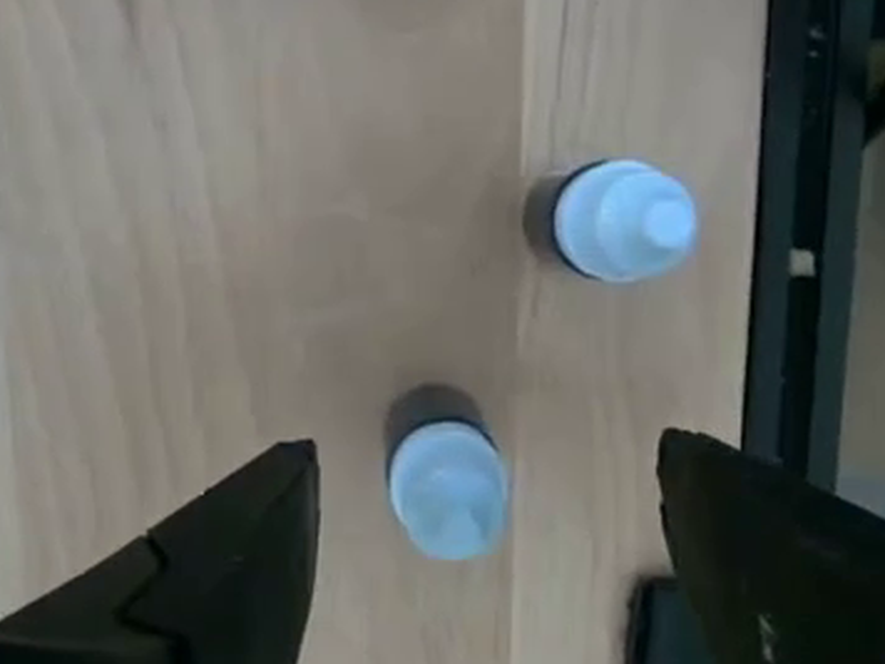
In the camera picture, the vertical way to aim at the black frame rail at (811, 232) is up.
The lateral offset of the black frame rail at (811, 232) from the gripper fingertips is 6.7 centimeters to the right.
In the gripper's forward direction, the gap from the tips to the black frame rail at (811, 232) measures 5.5 centimeters.
